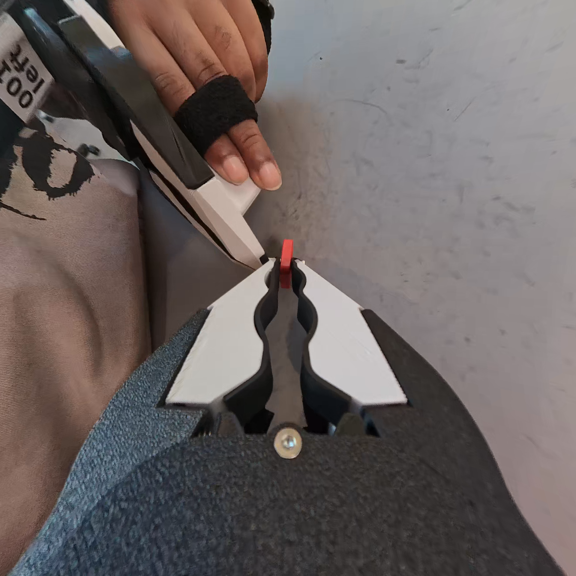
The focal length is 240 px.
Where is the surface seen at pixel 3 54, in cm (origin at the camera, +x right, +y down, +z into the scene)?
(-13.0, -10.7, 11.1)

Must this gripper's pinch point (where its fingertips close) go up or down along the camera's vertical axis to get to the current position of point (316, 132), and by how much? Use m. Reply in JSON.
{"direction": "up", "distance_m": 0.097}

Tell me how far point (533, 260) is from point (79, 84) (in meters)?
0.226

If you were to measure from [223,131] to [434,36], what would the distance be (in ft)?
0.451

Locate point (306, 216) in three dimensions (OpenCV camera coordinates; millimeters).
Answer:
(13, -50, 168)

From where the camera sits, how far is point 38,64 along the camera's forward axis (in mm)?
126

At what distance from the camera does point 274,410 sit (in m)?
0.163

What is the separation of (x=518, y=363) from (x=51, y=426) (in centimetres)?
27.4

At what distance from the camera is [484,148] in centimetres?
12.4

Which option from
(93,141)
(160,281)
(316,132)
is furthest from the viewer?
(93,141)

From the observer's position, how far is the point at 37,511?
0.160 metres

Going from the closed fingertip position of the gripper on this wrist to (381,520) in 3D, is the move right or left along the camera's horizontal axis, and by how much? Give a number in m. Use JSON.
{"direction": "right", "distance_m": 0.016}

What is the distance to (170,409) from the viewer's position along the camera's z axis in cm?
6.2

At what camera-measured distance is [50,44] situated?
4.02 inches

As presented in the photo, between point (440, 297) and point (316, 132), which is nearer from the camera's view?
point (440, 297)

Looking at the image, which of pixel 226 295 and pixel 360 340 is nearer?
pixel 360 340

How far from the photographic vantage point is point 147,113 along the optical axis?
10.3cm

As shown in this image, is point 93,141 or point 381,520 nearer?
point 381,520

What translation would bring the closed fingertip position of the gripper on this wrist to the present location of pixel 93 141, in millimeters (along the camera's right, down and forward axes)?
(-260, -181, 170)

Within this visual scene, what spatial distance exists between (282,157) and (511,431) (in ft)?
0.681

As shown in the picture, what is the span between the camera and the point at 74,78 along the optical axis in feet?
0.368

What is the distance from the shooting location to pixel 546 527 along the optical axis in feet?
0.324

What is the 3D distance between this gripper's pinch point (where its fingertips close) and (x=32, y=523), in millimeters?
237

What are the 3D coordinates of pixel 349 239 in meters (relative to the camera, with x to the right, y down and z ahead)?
(0.039, -0.031, 0.152)

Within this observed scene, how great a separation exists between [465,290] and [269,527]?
0.128 meters

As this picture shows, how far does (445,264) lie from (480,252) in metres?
0.015

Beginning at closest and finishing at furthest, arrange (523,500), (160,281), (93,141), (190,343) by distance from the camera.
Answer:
1. (190,343)
2. (523,500)
3. (160,281)
4. (93,141)
